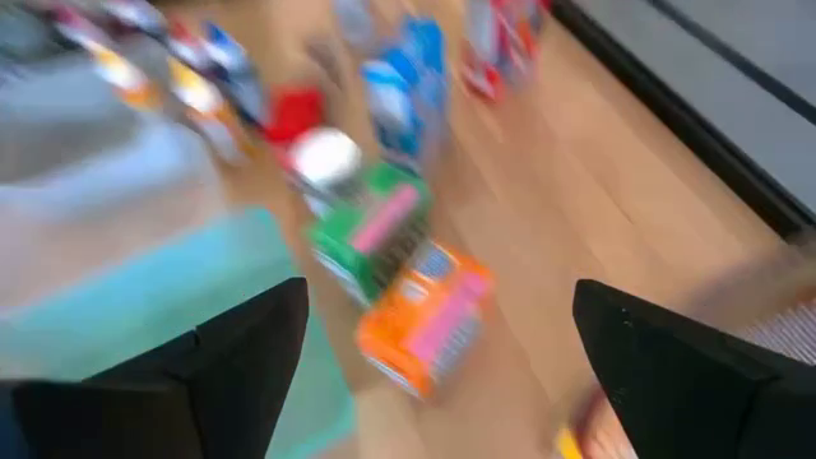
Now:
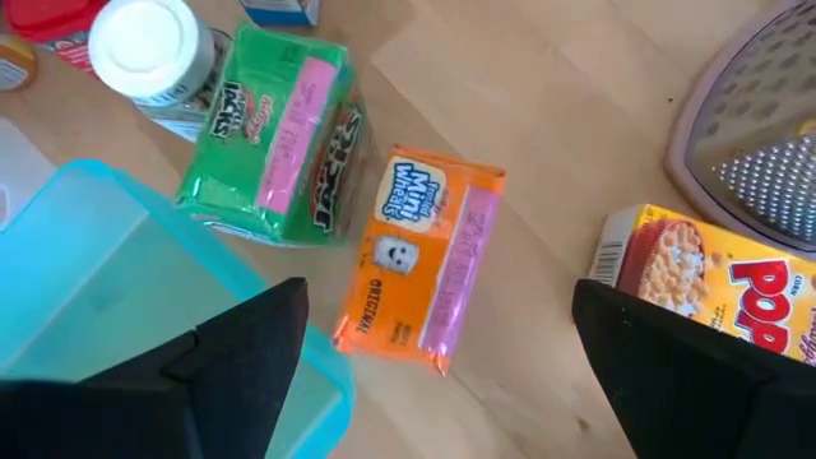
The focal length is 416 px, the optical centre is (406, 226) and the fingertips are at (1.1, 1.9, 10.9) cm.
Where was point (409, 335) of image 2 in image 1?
[403, 338]
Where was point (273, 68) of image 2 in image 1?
[384, 183]
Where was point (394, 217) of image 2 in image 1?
[420, 271]
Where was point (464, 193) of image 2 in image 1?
[465, 272]
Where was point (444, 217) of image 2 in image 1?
[449, 281]
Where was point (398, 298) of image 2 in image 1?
[404, 315]
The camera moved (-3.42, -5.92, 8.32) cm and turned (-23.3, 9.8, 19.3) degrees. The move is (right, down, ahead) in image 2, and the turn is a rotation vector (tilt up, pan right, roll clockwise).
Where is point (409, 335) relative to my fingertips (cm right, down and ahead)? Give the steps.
Same point in image 1: (403, 338)
Lens distortion: small
Corrected for the turn = (403, 338) rotated by (23.3, -9.8, -19.3) degrees = (341, 176)
Shift in y = 176 − 335 = -159 px
Pixels from centre = 176 − 226 = -50 px
Depth = (focal length × move down − pixels from centre × move ahead) / shift = (416 × (-5.92) − (-50) × 8.32) / (-159) = (-2462.72 − (-416)) / (-159) = -2046.72 / (-159) = 12.9 cm
Right of the camera = (x − centre x) × depth / focal length = (409 − 406) × 12.9 / 416 = 0.1 cm
Down from the camera = (y − centre y) × depth / focal length = (335 − 226) × 12.9 / 416 = 3.4 cm
From the fingertips = (right, down, depth) − fingertips = (0.1, 3.4, 12.9) − (1.1, 1.9, 10.9) = (-1.0, 1.5, 2.0) cm
Would closing now pinch that exact spot? no
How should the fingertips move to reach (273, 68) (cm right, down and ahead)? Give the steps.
Same point in image 1: (384, 183)
Lens distortion: small
Corrected for the turn = (384, 183) rotated by (23.3, -9.8, -19.3) degrees = (257, 18)
Shift in y = 18 − 68 = -50 px
Pixels from centre = 18 − 226 = -208 px
Depth = (focal length × move down − pixels from centre × move ahead) / shift = (416 × (-5.92) − (-208) × 8.32) / (-50) = (-2462.72 − (-1730.56)) / (-50) = -732.16 / (-50) = 14.6 cm
Right of the camera = (x − centre x) × depth / focal length = (273 − 406) × 14.6 / 416 = -4.7 cm
Down from the camera = (y − centre y) × depth / focal length = (68 − 226) × 14.6 / 416 = -5.5 cm
From the fingertips = (right, down, depth) − fingertips = (-4.7, -5.5, 14.6) − (1.1, 1.9, 10.9) = (-5.8, -7.4, 3.7) cm
Would closing now pinch that exact spot? no
